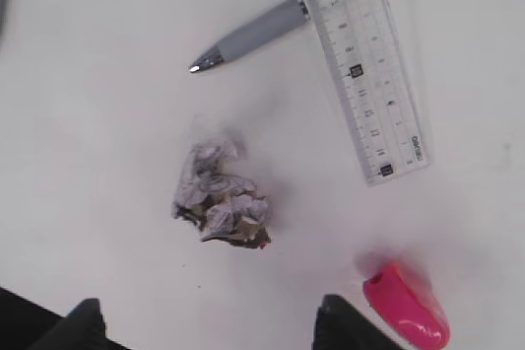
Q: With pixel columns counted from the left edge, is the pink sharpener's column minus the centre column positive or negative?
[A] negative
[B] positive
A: [B] positive
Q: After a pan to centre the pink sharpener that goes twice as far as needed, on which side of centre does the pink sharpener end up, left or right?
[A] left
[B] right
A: [A] left
